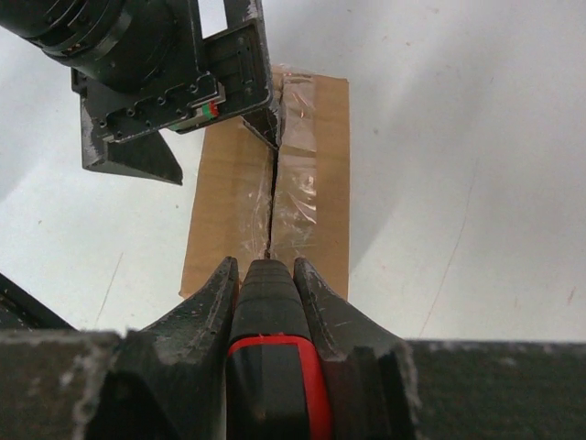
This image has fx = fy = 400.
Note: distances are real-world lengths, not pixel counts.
- Q: distance between the spot at pixel column 313, row 159 and the spot at pixel column 209, row 378? Tell me briefly.
- About 189 millimetres.
- I wonder if the spot at pixel column 189, row 398 is further away from the camera than the spot at pixel column 438, row 97.
- No
- Which is the more faraway one, the spot at pixel column 493, row 305 or the spot at pixel column 209, row 378? Answer in a sentence.
- It would be the spot at pixel column 493, row 305.
- From this vantage point, how far off is the spot at pixel column 274, row 384? Answer in a sentence.
- The depth is 71 millimetres.
- Now find how far the spot at pixel column 438, row 97 is from the spot at pixel column 493, row 305. Answer in a sentence.
- It comes to 232 millimetres.
- Depth estimate for the spot at pixel column 313, row 159, please. Tell me briefly.
- Roughly 250 millimetres.
- How far is the spot at pixel column 542, row 195 from where the picture was taken? Tell me briefly.
- Roughly 422 millimetres.
